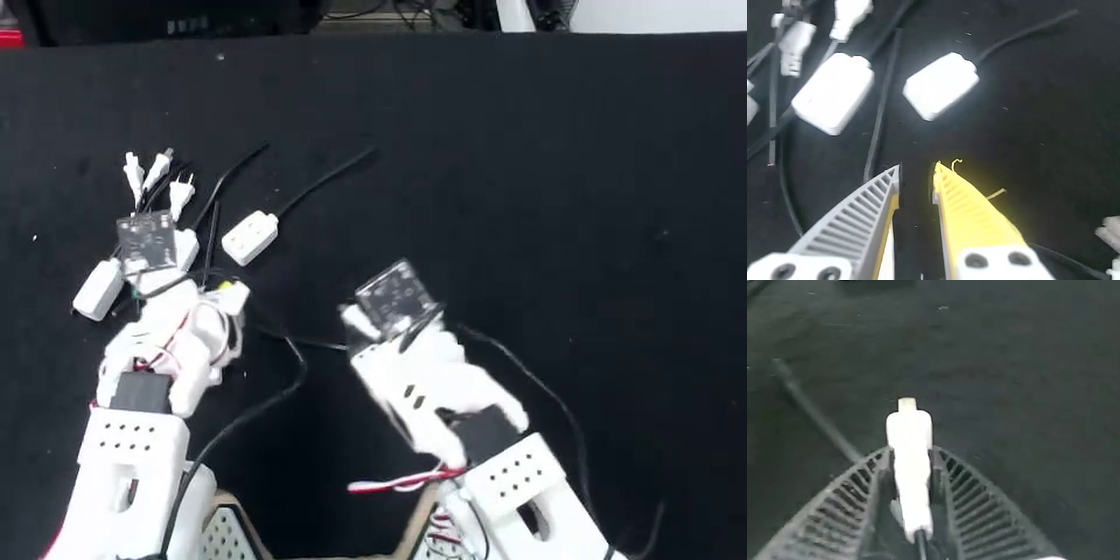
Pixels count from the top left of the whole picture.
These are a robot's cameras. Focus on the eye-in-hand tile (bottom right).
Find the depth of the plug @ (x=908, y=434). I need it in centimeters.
12.9 centimeters
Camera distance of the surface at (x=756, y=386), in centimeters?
19.2 centimeters
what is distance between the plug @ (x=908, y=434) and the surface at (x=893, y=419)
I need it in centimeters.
0.8 centimeters
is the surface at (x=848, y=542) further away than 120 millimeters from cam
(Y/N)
N
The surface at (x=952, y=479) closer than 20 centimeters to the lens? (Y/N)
Y
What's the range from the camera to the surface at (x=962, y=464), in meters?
0.117 meters
